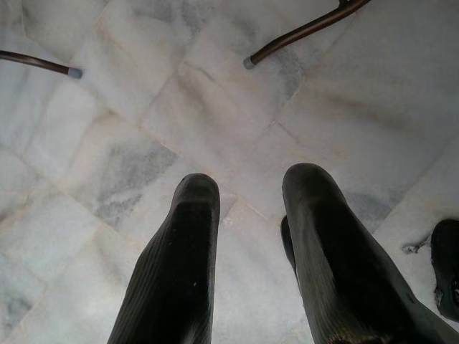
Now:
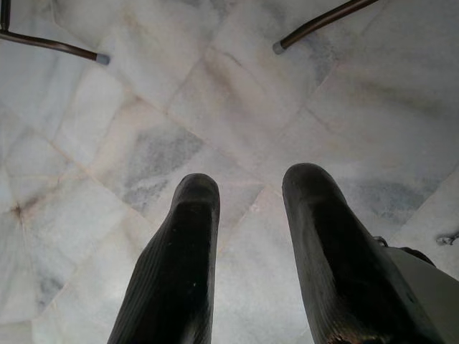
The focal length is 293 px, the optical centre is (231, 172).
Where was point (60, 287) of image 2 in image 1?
[29, 307]
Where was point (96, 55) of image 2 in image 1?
[68, 69]
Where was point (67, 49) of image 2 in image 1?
[37, 63]
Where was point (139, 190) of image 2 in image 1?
[112, 204]
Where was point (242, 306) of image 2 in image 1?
[217, 320]
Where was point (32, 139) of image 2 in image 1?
[1, 153]
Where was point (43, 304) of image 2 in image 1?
[10, 327]
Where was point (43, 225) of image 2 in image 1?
[11, 243]
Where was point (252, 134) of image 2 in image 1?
[224, 147]
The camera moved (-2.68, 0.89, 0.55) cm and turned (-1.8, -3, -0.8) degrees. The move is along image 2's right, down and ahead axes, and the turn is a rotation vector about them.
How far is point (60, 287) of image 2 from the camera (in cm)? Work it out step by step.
Match in image 1: (29, 307)
Lens distortion: small
Without the rotation = (29, 307) rotated by (1.8, 3, 0.8) degrees = (52, 289)
Shift in x = 52 - 60 = -8 px, too small to triangulate
Depth by eye: about 78.9 cm
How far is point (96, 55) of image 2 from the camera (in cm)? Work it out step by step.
Match in image 1: (68, 69)
Lens distortion: small
Without the rotation = (68, 69) rotated by (1.8, 3, 0.8) degrees = (87, 59)
Shift in x = 87 - 96 = -9 px, too small to triangulate
Depth by eye: about 75.0 cm
